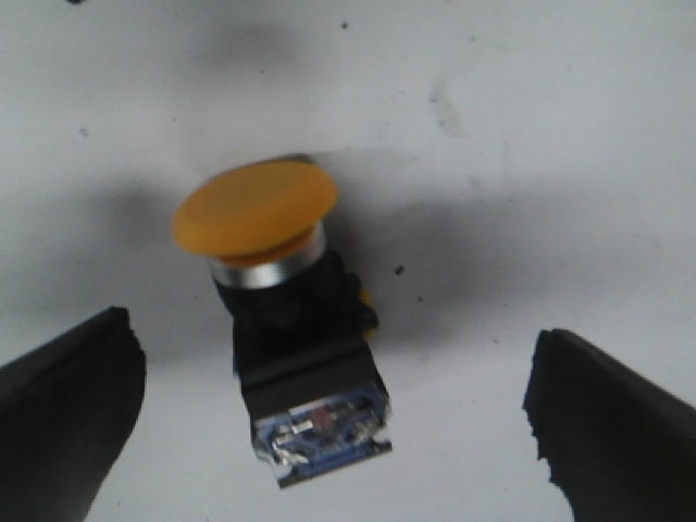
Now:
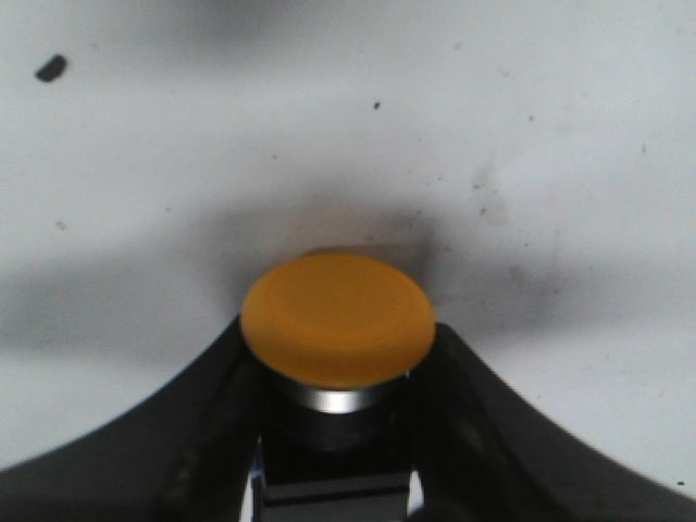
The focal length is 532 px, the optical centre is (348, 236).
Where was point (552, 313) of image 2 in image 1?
[509, 221]
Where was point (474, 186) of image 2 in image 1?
[432, 100]
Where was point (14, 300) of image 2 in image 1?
[39, 205]
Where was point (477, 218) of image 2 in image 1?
[437, 129]
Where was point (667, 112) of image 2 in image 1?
[586, 34]
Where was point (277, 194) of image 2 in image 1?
[266, 106]
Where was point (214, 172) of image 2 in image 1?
[212, 86]
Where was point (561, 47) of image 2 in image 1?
out of view
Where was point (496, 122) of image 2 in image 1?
[446, 42]
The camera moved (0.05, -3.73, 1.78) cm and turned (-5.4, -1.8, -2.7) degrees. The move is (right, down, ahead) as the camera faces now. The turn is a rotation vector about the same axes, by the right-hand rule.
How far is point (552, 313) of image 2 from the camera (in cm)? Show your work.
Same point in image 1: (509, 221)
Lens distortion: small
Without the rotation = (509, 221) rotated by (5.4, 1.8, 2.7) degrees = (530, 178)
Disparity in y = 178 - 313 = -135 px
Pixels from centre = 178 - 236 = -58 px
Depth = (focal length * move down - pixels from centre * move ahead) / disparity = (532 * (-3.73) - (-58) * 1.78) / (-135) = (-1984.36 - (-103.24)) / (-135) = -1881.12 / (-135) = 13.9 cm
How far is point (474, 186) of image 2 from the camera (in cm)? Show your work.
Same point in image 1: (432, 100)
Lens distortion: small
Without the rotation = (432, 100) rotated by (5.4, 1.8, 2.7) degrees = (460, 49)
Disparity in y = 49 - 186 = -137 px
Pixels from centre = 49 - 236 = -187 px
Depth = (focal length * move down - pixels from centre * move ahead) / disparity = (532 * (-3.73) - (-187) * 1.78) / (-137) = (-1984.36 - (-332.86)) / (-137) = -1651.5 / (-137) = 12.1 cm
